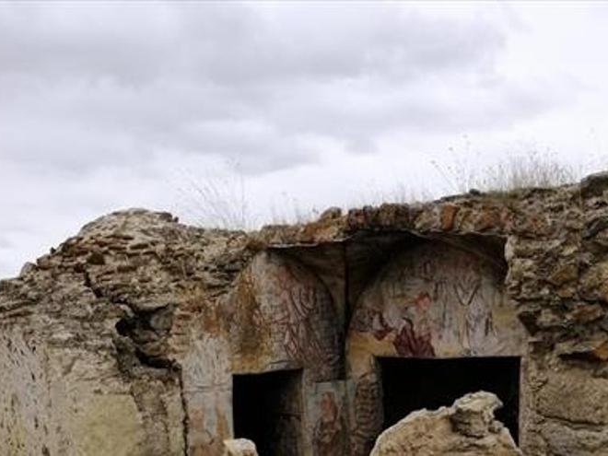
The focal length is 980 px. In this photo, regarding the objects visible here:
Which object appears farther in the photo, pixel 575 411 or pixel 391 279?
pixel 391 279

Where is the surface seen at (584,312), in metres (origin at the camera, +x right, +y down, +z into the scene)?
(1.67, 0.51, 5.91)

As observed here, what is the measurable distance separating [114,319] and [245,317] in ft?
3.49

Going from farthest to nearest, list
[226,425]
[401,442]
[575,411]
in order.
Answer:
[226,425] → [575,411] → [401,442]

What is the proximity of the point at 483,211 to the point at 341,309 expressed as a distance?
6.60ft

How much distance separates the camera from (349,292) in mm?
7899

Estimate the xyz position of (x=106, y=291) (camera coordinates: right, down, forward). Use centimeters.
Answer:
(-139, 45, 688)

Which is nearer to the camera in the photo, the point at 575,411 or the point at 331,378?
the point at 575,411

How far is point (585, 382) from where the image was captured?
233 inches

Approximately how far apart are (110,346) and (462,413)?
272 cm

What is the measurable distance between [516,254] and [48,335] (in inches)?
119

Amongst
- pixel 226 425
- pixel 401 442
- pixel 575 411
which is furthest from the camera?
pixel 226 425

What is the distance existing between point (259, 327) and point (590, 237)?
263 cm

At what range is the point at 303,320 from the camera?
7.76 metres

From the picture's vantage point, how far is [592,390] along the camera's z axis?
5.90 m

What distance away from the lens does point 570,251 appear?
5941 mm

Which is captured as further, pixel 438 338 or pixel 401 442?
pixel 438 338

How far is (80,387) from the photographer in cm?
623

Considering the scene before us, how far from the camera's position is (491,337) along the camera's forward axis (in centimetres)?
677

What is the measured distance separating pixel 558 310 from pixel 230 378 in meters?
2.48

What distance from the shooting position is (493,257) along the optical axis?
6675 millimetres

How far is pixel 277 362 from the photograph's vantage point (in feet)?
24.8

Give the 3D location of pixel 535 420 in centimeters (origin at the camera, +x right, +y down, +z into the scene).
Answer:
(144, 120, 614)
